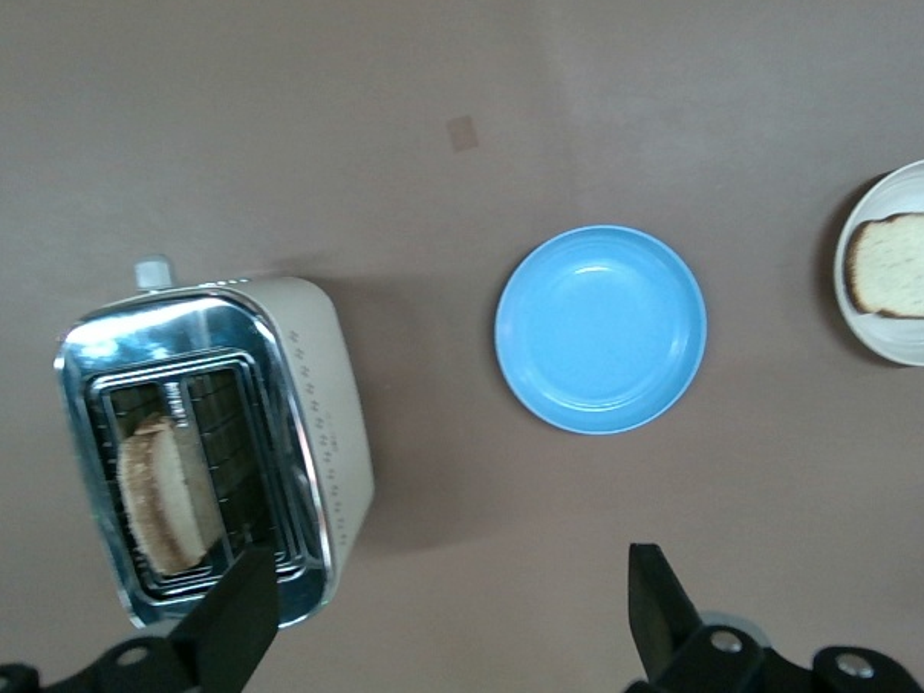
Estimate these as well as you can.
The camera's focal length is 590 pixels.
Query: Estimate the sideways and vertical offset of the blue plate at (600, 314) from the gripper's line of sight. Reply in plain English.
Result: Translate 11.1 centimetres to the right and 4.4 centimetres up.
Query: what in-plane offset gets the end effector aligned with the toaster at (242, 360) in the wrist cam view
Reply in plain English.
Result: 15.6 centimetres to the left and 2.4 centimetres up should do it.
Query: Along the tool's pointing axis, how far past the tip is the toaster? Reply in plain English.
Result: Approximately 22.8 centimetres.
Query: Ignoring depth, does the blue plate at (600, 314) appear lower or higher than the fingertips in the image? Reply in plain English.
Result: In the image, the blue plate at (600, 314) appears higher than the fingertips.
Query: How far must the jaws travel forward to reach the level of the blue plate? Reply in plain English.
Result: The blue plate is 40.9 centimetres ahead.
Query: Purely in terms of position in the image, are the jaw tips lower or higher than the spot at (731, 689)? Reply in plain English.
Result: The jaw tips are higher in the image.
